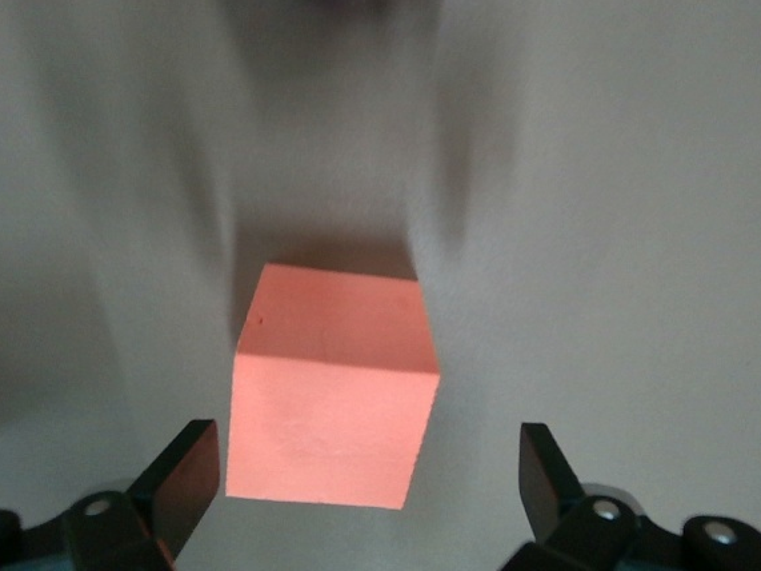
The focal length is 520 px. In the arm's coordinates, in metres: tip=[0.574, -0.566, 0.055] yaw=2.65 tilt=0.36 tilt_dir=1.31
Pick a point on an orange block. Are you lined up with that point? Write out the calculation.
Orange block: pixel (333, 384)
Spot straight below the gripper: (368, 450)
Error right in the image ≈ -0.010 m
Error up in the image ≈ 0.027 m
Image right, in the arm's axes = (cos(yaw), sin(yaw)) = (cos(2.65), sin(2.65)) = (-0.882, 0.472)
Image up, in the arm's axes = (-sin(yaw), cos(yaw)) = (-0.472, -0.882)
Move = error right × image right + error up × image up = -0.010 × (-0.882, 0.472) + 0.027 × (-0.472, -0.882) = (-0.004, -0.029) m
Goal = tip + move = (0.574, -0.566) + (-0.004, -0.029) = (0.570, -0.595) m
Length of the move = √((-0.004)² + (-0.029)²) = 0.029 m
Lined up (within 0.02 m)? 0.029 ≥ 0.02, so no
